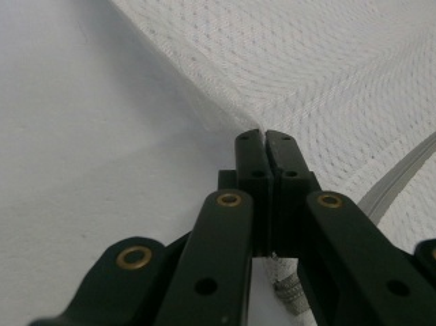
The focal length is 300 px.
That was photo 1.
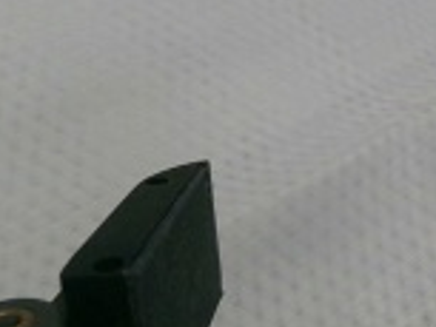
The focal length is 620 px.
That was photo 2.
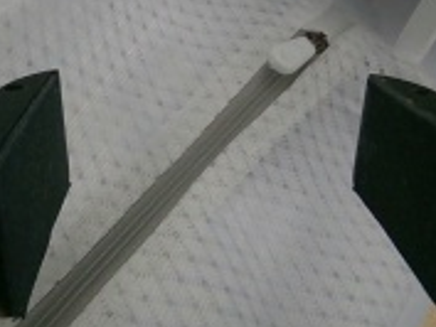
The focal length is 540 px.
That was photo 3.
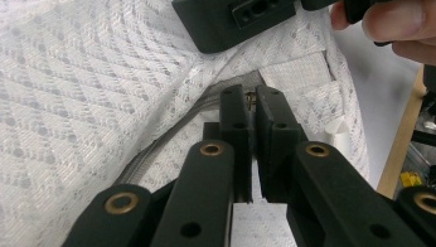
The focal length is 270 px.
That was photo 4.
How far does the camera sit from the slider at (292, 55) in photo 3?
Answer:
I'd estimate 18.2 cm.
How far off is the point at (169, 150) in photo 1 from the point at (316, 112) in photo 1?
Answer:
Straight line: 8.8 cm.
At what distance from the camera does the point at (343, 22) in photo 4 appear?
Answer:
Around 13.1 cm.
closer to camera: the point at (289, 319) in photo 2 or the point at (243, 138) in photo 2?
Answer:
The nearer one is the point at (289, 319) in photo 2.
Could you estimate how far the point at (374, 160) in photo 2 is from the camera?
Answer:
Somewhere near 21.8 cm.
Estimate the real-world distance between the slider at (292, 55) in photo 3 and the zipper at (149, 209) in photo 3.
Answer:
Straight line: 7.1 cm.
